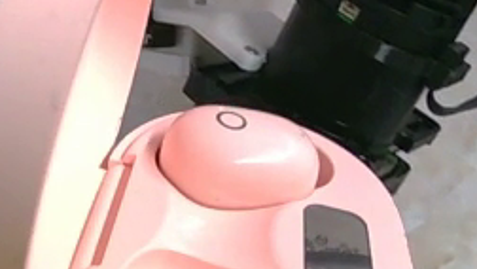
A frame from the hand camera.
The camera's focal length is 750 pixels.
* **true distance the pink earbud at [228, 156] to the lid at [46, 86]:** 0.03 m
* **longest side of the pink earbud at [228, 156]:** 0.02 m
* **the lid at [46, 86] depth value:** 0.07 m
